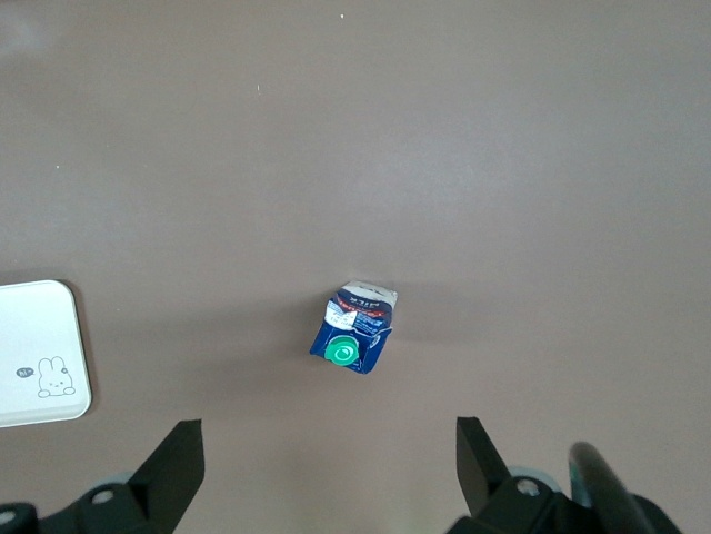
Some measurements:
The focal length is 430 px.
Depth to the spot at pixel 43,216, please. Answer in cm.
Around 65.0 centimetres.

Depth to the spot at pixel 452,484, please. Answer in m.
0.674 metres, roughly.

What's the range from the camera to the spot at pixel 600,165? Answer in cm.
Looks like 61.6 centimetres.

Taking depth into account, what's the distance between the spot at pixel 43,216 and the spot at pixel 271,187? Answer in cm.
Looks like 35.5 centimetres.

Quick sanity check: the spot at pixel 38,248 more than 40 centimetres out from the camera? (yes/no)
Yes.

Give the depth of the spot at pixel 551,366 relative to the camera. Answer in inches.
Depth: 25.6 inches.

